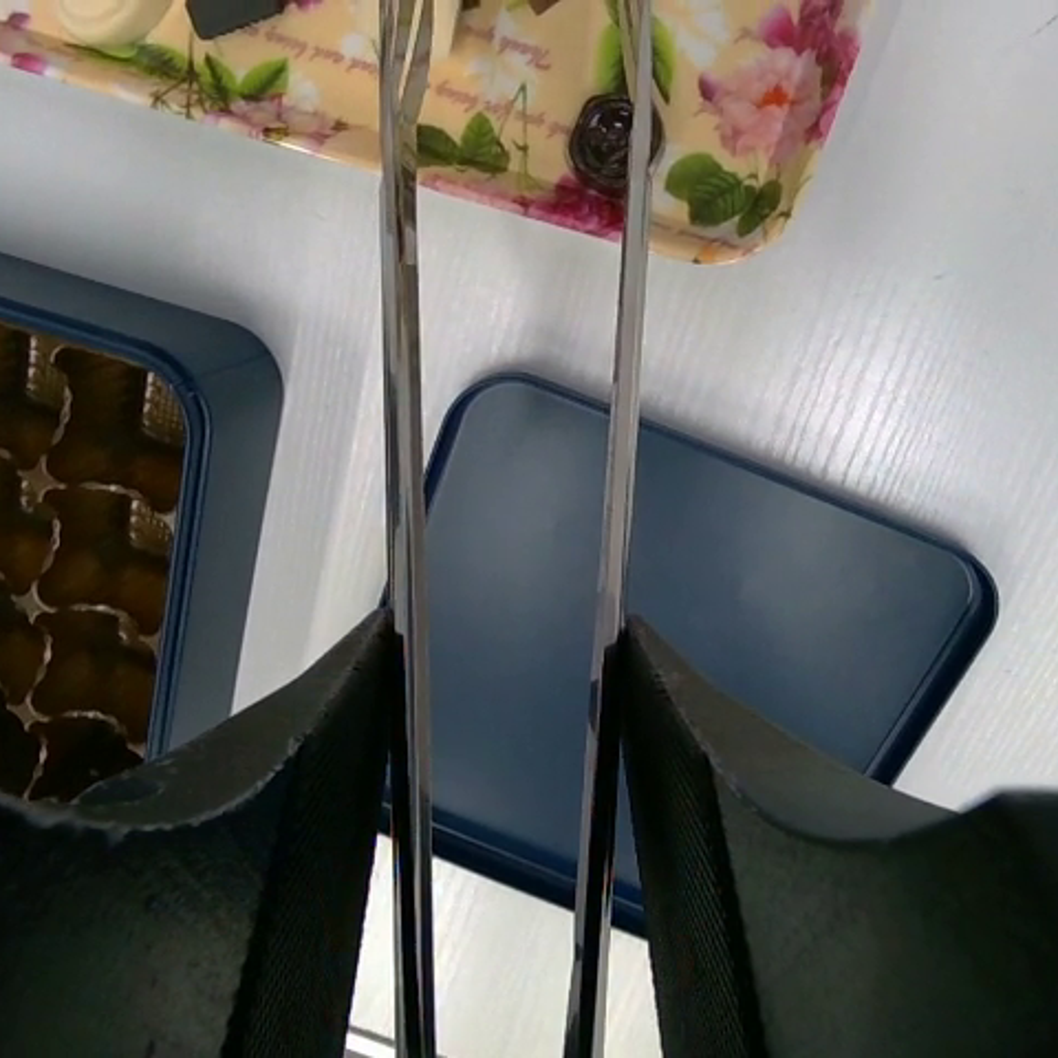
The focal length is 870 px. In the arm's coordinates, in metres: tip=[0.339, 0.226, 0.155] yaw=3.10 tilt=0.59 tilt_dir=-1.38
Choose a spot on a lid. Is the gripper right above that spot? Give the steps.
Lid: at (695, 574)
Spot straight below the gripper: (578, 458)
Error right in the image ≈ 0.040 m
Error up in the image ≈ -0.038 m
Image right, in the arm's axes = (cos(yaw), sin(yaw)) = (cos(3.10), sin(3.10)) = (-0.999, 0.042)
Image up, in the arm's axes = (-sin(yaw), cos(yaw)) = (-0.042, -0.999)
Move = error right × image right + error up × image up = 0.040 × (-0.999, 0.042) + (-0.038) × (-0.042, -0.999) = (-0.038, 0.040) m
Target = tip + move = (0.339, 0.226) + (-0.038, 0.040) = (0.301, 0.266) m
Length of the move = √((-0.038)² + 0.040²) = 0.055 m
Lined up (within 0.02 m)? 0.055 ≥ 0.02, so no
